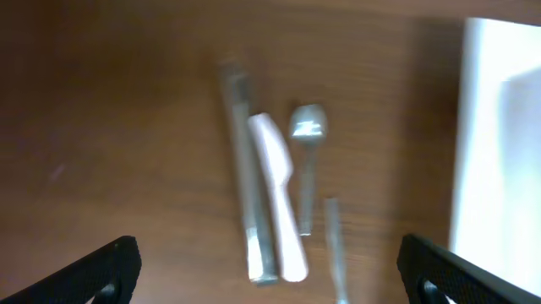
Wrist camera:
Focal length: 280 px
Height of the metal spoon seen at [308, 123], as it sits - 2.4cm.
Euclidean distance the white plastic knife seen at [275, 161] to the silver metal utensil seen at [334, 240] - 9.9cm.
